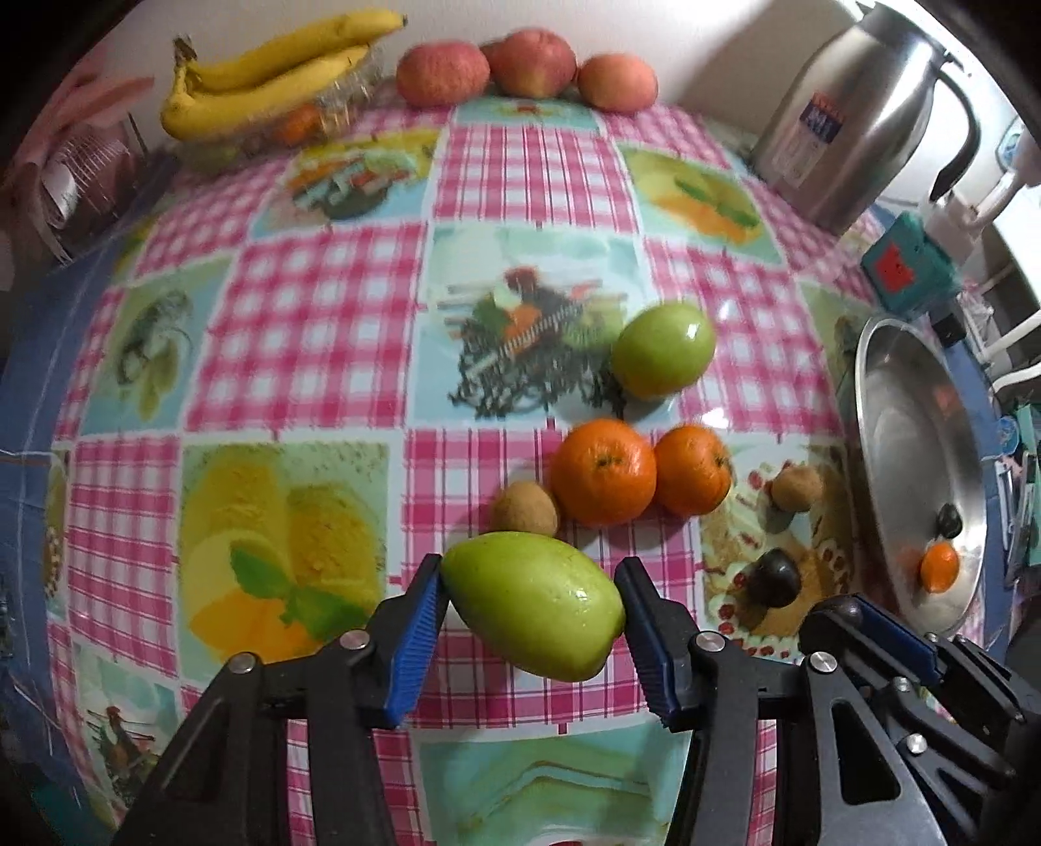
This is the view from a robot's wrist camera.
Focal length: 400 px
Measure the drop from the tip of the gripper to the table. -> 2.5 centimeters
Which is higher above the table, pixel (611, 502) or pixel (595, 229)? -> pixel (611, 502)
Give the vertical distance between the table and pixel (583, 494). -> 2.7 centimeters
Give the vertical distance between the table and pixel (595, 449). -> 3.1 centimeters
